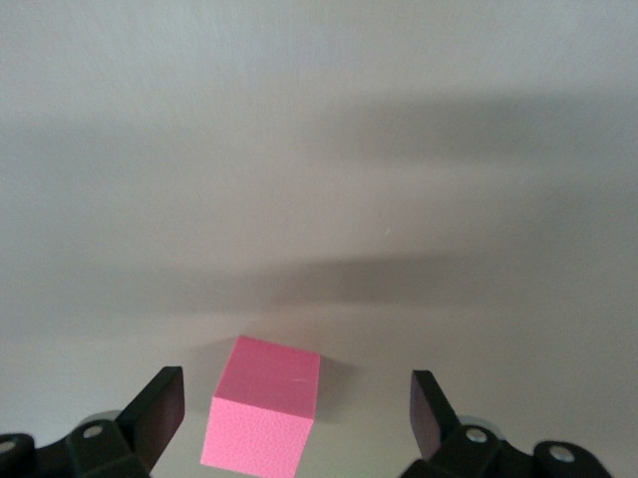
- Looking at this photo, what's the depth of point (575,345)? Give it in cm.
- 26.1 cm
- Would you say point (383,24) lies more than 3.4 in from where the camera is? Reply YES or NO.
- YES
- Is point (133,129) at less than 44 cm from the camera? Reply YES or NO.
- YES
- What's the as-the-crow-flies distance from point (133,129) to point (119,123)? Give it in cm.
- 0.8 cm
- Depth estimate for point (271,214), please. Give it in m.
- 0.234 m
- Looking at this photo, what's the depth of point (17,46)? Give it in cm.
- 20.4 cm
